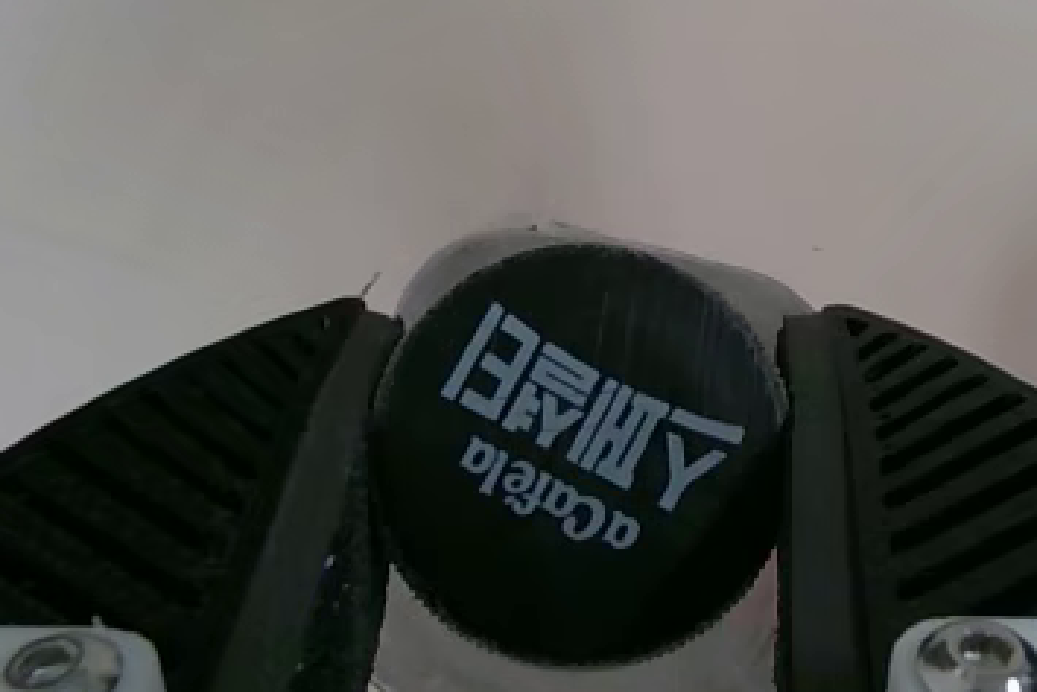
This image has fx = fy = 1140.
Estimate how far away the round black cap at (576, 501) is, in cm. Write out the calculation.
Actual span ~ 3.8 cm
Edges: (576, 246), (576, 664)
Apparent span = 664 - 246 = 418 px
Depth = focal length * actual span / apparent span = 1140 * 3.8 / 418 = 10.4 cm
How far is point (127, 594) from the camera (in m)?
0.08
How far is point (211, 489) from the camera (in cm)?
9.2
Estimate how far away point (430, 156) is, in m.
0.35
